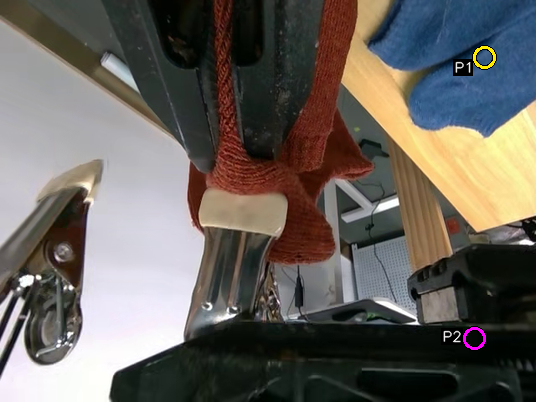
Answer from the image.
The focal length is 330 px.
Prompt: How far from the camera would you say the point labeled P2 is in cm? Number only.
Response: 6.9

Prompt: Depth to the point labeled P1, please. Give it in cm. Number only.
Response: 25.0

